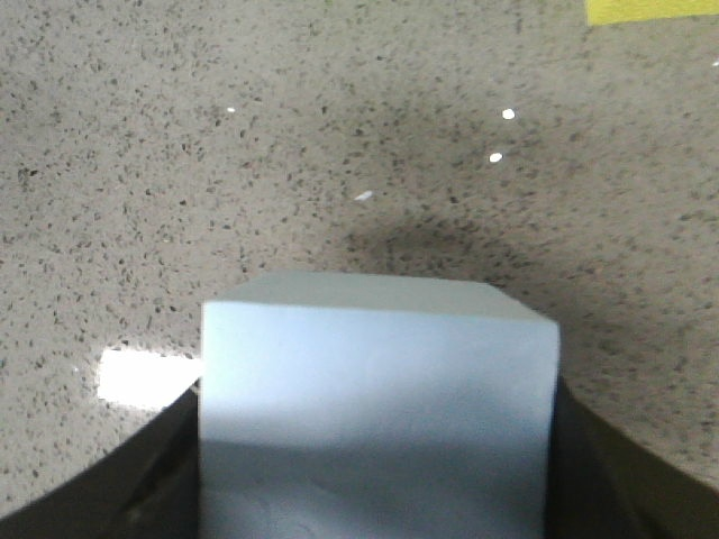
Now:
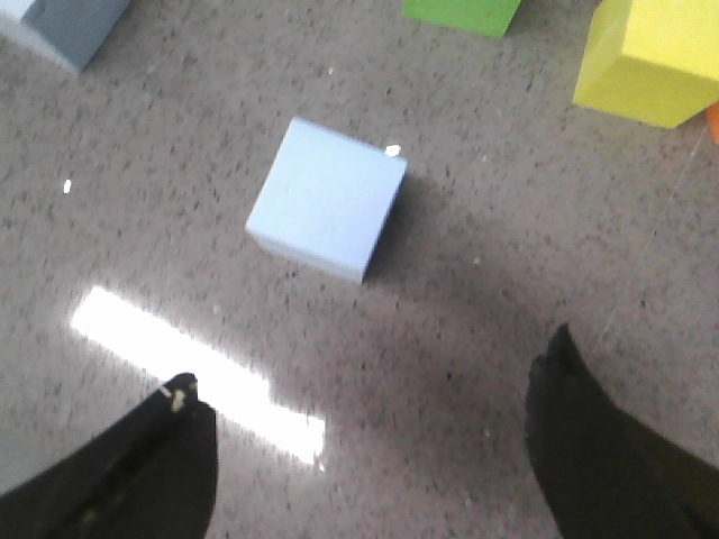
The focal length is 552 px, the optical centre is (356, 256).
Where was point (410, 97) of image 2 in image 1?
[360, 113]
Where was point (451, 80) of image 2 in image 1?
[408, 65]
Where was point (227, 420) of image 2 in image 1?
out of view
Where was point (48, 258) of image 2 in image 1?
out of view
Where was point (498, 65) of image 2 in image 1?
[467, 16]
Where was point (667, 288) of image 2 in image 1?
out of view
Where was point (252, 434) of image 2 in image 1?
out of view
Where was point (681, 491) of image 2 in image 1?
on the gripper
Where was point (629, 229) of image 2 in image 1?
out of view
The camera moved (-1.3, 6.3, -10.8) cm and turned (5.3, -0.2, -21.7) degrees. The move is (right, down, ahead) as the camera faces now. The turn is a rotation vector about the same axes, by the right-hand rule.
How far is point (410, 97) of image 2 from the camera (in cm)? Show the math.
Match in image 1: (360, 113)
Lens distortion: small
Corrected for the turn = (360, 113) rotated by (-5.3, 0.2, 21.7) degrees = (404, 177)
Shift in y = 177 − 97 = 80 px
Pixels from centre = 177 − 256 = -79 px
Depth = (focal length × move down − pixels from centre × move ahead) / shift = (552 × 6.3 − (-79) × (-10.8)) / 80 = (3477.6 − 853.2) / 80 = 2624.4 / 80 = 32.8 cm
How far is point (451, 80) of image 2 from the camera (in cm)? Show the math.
Match in image 1: (408, 65)
Lens distortion: small
Corrected for the turn = (408, 65) rotated by (-5.3, 0.2, 21.7) degrees = (465, 151)
Shift in y = 151 − 80 = 71 px
Pixels from centre = 151 − 256 = -105 px
Depth = (focal length × move down − pixels from centre × move ahead) / shift = (552 × 6.3 − (-105) × (-10.8)) / 71 = (3477.6 − 1134) / 71 = 2343.6 / 71 = 33.0 cm
